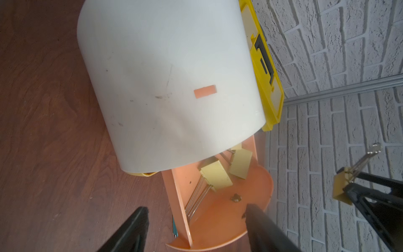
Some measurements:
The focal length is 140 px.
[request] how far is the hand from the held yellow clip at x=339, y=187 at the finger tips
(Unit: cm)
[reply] about 24.7 cm
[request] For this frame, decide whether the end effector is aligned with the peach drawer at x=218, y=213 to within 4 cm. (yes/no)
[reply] no
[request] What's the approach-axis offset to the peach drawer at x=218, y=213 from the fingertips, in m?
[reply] about 0.063 m
